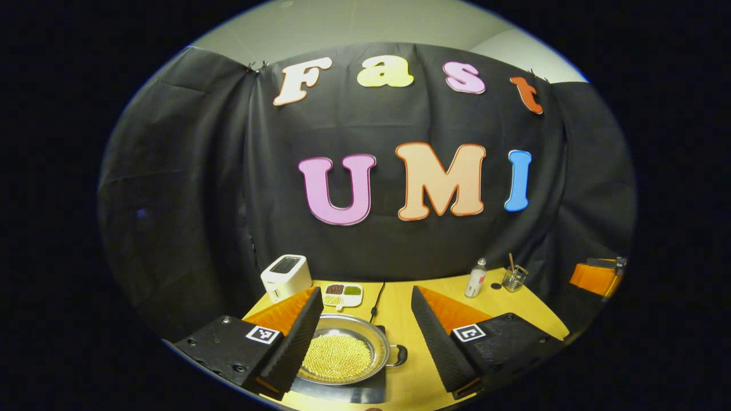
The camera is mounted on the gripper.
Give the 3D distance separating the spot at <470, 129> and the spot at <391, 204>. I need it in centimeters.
47.1 cm
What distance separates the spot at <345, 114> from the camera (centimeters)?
59.6 cm
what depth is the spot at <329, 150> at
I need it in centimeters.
63.4 cm
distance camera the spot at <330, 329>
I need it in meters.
0.407 m
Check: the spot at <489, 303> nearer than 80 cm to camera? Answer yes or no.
yes
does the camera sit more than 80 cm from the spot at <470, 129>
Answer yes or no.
no
